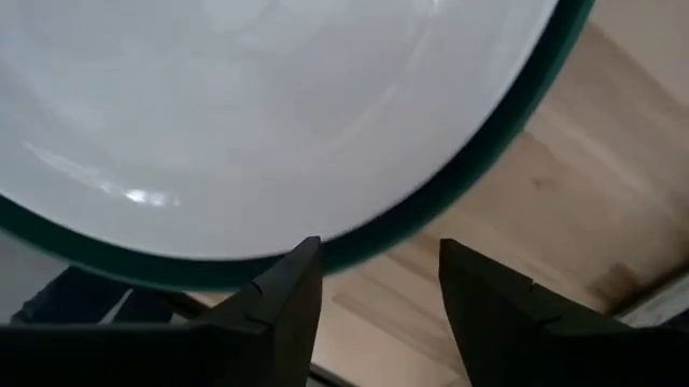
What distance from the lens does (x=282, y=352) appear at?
0.064m

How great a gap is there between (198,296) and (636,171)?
0.759ft

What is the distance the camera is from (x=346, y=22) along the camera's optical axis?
0.133 meters

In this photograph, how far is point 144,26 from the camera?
137 millimetres

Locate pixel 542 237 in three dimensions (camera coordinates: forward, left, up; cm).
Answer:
(16.8, -9.4, -2.0)

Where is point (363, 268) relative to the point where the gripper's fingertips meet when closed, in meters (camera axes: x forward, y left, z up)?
(0.076, 0.003, -0.020)

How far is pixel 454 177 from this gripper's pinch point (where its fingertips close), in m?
0.057

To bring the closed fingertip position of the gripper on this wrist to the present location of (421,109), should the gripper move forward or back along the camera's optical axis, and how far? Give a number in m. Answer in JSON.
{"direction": "forward", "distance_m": 0.036}

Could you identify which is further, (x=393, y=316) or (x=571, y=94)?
(x=393, y=316)

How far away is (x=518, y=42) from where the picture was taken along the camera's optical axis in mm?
129

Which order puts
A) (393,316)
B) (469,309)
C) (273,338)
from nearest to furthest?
(273,338)
(469,309)
(393,316)

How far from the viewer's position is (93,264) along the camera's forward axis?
0.174 m

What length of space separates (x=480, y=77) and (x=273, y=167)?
98 mm

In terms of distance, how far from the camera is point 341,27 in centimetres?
13.4

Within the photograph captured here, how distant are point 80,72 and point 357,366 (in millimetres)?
211

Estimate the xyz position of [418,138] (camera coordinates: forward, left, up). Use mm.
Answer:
(150, -30, 24)

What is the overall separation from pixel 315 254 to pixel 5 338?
0.062 meters

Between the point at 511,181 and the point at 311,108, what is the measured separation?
0.095m

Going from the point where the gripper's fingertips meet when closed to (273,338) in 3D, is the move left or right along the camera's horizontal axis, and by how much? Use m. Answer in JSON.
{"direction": "left", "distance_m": 0.023}

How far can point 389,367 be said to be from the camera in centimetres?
21.5

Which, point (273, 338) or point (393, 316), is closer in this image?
point (273, 338)

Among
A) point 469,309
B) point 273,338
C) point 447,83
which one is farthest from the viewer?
point 447,83

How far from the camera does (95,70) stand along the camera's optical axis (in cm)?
14.5

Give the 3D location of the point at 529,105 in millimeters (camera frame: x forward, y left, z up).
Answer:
(133, -69, 34)

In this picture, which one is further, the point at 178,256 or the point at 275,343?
the point at 178,256

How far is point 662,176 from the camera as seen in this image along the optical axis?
0.151 m

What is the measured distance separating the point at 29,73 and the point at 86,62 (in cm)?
2.2
